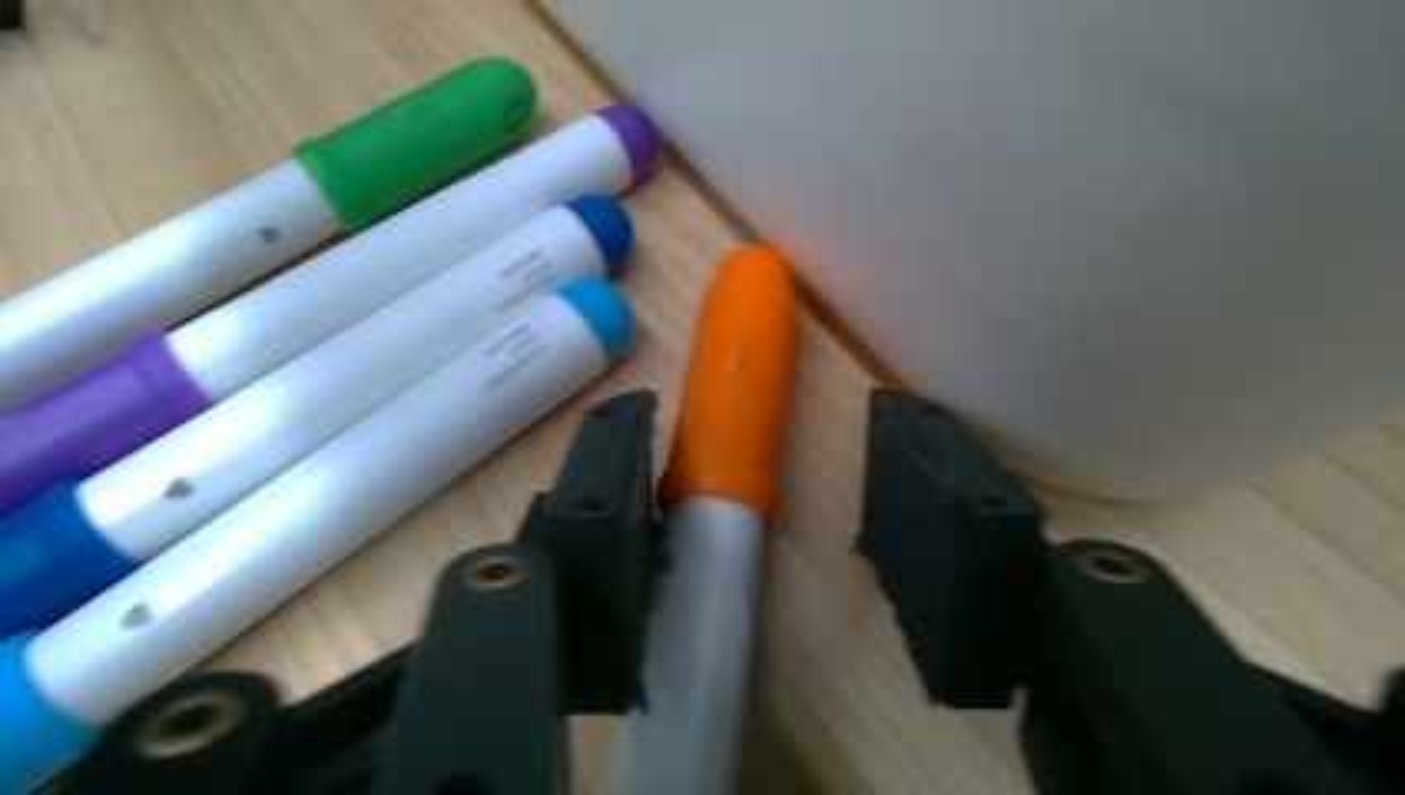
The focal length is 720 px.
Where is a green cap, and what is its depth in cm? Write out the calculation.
Pixel: (389, 157)
Opposite edges: (321, 190), (531, 90)
Apparent size = √((531 - 321)² + (190 - 90)²) = 233 px
Real size ≈ 4.4 cm
Distance = focal length × real size / apparent size = 720 × 4.4 / 233 = 13.6 cm
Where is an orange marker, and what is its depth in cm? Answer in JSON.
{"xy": [720, 488], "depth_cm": 9.4}
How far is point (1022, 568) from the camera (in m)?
0.07
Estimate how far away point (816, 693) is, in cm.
9.8
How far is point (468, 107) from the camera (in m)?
0.14
